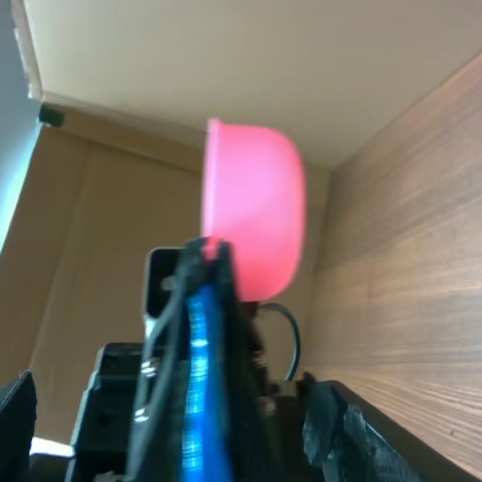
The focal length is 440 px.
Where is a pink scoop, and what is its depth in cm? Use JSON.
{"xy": [255, 172], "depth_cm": 14.9}
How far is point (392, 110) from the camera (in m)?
0.840
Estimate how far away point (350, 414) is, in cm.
7.7
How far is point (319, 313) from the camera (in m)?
0.975
